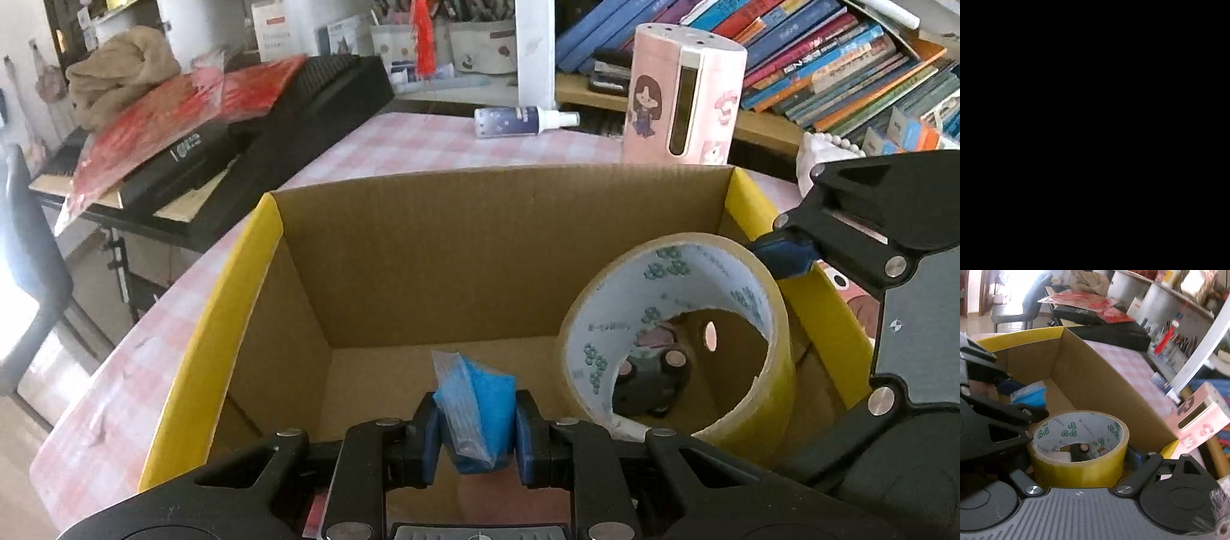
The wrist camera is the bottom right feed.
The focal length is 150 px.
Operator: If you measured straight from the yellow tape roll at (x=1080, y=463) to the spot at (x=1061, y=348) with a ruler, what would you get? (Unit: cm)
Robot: 21.2
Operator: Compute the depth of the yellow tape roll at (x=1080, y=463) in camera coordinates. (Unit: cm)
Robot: 8.5
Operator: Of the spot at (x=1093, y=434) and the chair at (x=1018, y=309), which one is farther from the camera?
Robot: chair at (x=1018, y=309)
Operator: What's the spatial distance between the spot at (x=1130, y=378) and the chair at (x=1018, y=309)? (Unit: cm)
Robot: 141.8
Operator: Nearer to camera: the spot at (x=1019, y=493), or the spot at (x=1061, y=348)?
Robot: spot at (x=1019, y=493)
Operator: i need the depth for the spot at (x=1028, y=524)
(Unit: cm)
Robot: 3.4
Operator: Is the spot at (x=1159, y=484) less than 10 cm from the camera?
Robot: yes
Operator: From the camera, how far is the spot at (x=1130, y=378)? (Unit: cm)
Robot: 41.9
